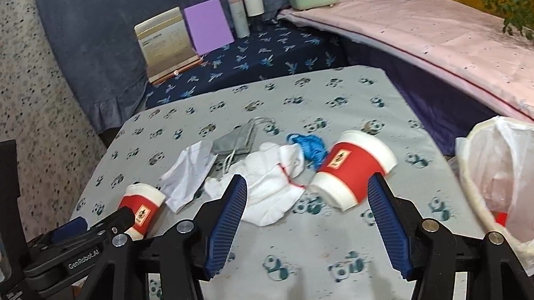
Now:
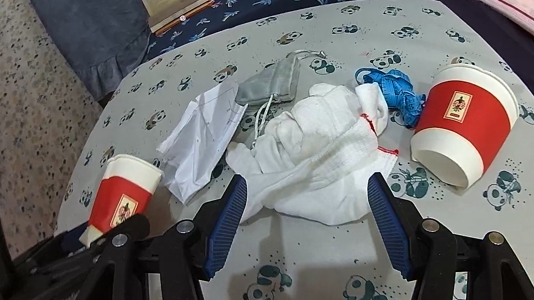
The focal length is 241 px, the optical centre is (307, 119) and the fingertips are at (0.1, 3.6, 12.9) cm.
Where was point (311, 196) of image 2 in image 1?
[249, 209]
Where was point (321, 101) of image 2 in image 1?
[261, 155]
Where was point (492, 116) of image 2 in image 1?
[364, 165]
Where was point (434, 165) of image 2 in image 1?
[323, 195]
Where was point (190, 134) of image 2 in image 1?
[182, 170]
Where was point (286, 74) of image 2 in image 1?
[245, 135]
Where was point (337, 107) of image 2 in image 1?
[271, 158]
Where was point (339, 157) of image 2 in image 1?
[264, 187]
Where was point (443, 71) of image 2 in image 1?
[341, 135]
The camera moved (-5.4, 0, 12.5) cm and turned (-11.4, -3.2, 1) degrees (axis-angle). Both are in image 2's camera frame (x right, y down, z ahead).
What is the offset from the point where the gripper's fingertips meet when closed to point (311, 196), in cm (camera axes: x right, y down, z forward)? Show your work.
In image 1: (249, 209)
Lens distortion: too large to triangulate
Estimated depth ~ 15.3 cm
Right of the camera ~ 0.3 cm
Down from the camera ~ 5.1 cm
From the fingertips = (right, down, depth) - fingertips = (0.3, 5.1, 15.3) - (0.1, 3.6, 12.9) = (0.2, 1.5, 2.4) cm
Between the fingers? no
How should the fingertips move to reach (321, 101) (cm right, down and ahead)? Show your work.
In image 1: (261, 155)
Lens distortion: small
Corrected for the turn = (261, 155) rotated by (11.4, 3.2, -1) degrees = (275, 107)
Parallax in x = 275 - 321 = -46 px
Pixels from centre = 275 - 307 = -32 px
Depth = (focal length * move right - pixels from centre * move ahead) / parallax = (241 * (-5.4) - (-32) * 12.5) / (-46) = (-1301.4 - (-400)) / (-46) = -901.4 / (-46) = 19.6 cm
Right of the camera = (x - centre x) * depth / focal length = (321 - 307) * 19.6 / 241 = 1.1 cm
Down from the camera = (y - centre y) * depth / focal length = (101 - 119) * 19.6 / 241 = -1.5 cm
From the fingertips = (right, down, depth) - fingertips = (1.1, -1.5, 19.6) - (0.1, 3.6, 12.9) = (1.0, -5.1, 6.7) cm
Between the fingers? no
